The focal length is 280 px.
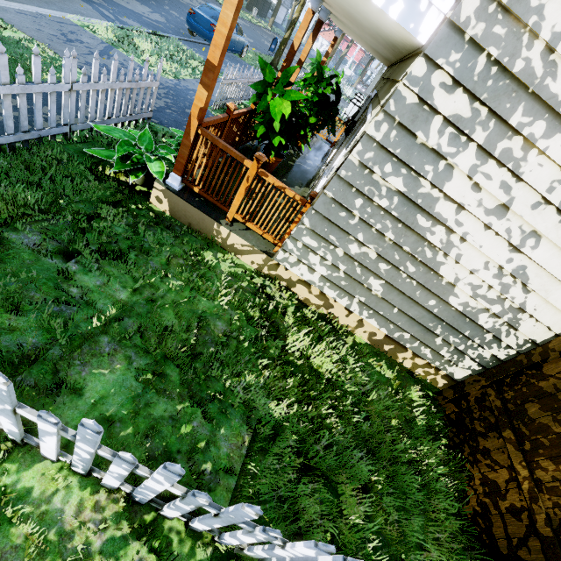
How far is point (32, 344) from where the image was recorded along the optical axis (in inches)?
91.8

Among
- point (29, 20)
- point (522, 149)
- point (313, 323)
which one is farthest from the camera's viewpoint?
point (29, 20)

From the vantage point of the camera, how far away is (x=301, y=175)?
6.96 metres

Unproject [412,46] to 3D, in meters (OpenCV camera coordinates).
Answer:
(1.38, -2.44, 2.93)

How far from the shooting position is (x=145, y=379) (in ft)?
8.43

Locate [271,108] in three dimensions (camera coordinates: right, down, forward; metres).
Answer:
(-0.15, -2.79, 4.54)

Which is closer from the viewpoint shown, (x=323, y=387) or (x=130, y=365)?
(x=130, y=365)

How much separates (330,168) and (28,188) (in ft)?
14.2

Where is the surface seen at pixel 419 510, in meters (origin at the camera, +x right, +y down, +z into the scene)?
(1.57, 2.61, 3.18)

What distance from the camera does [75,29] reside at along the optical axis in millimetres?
7113

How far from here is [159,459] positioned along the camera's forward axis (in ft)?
7.42

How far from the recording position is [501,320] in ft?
12.4

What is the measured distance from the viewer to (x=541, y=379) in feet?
11.5

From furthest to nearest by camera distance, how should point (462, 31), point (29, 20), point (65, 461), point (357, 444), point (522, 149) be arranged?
point (29, 20)
point (357, 444)
point (522, 149)
point (462, 31)
point (65, 461)

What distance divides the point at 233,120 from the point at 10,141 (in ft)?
9.77

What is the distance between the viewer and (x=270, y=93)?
449cm

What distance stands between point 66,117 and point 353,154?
159 inches

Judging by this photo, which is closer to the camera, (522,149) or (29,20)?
(522,149)

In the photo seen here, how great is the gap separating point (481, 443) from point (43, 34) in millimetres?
11002

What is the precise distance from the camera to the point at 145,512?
6.64 feet

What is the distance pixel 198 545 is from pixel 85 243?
295 centimetres

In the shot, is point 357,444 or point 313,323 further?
point 313,323

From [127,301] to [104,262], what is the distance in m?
0.57
